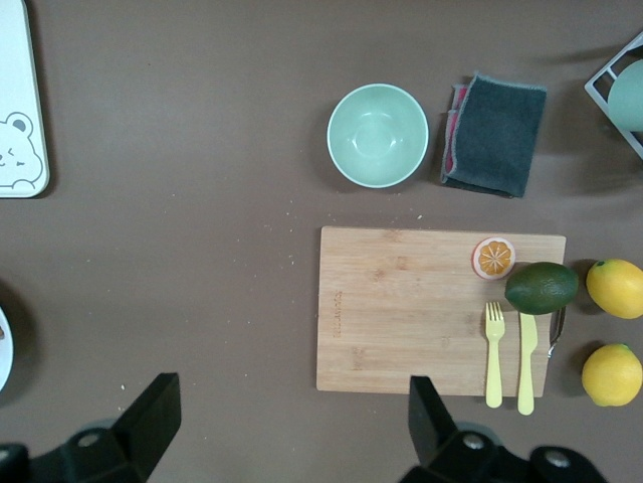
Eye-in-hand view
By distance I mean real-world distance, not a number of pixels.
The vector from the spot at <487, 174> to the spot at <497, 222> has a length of 8.2 centimeters.
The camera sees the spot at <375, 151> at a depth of 50.2 centimeters.
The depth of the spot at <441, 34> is 48.8 centimeters.
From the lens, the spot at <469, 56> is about 49.2 centimeters away.
